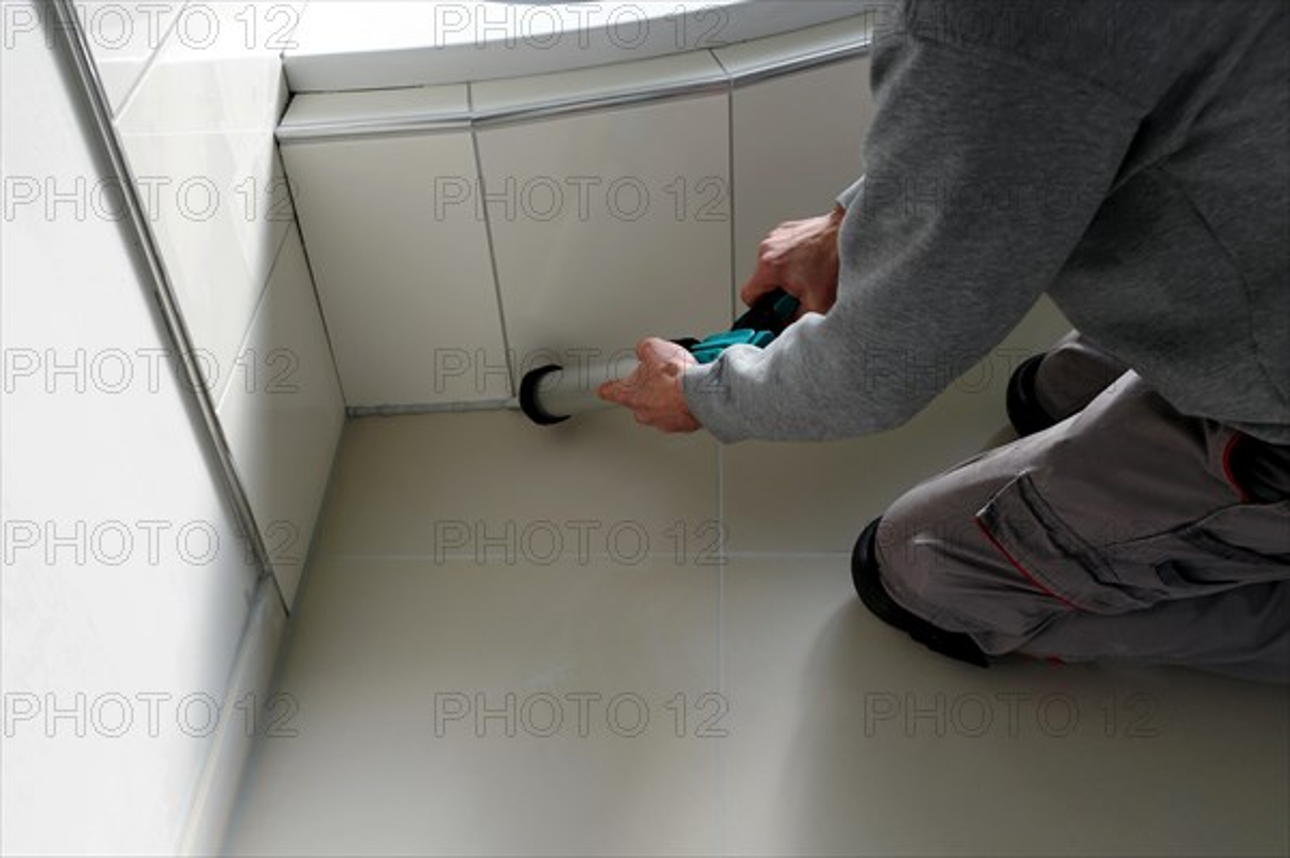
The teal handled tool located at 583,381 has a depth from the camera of 210 centimeters.
